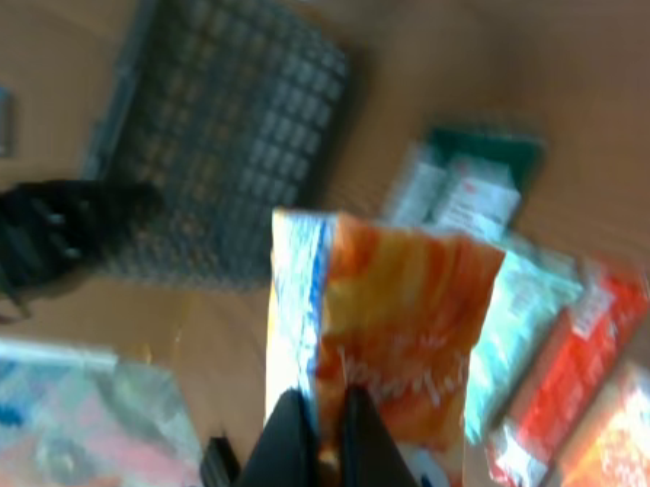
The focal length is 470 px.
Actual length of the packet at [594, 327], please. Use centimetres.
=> 16.0 cm
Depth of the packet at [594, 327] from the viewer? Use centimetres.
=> 29.1 cm
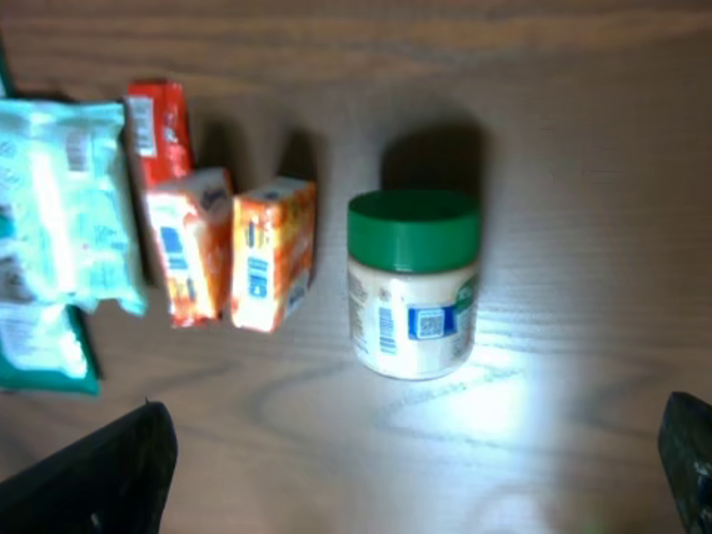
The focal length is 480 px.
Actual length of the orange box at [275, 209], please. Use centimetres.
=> 8.2 cm
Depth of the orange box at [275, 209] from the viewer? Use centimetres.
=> 23.6 cm
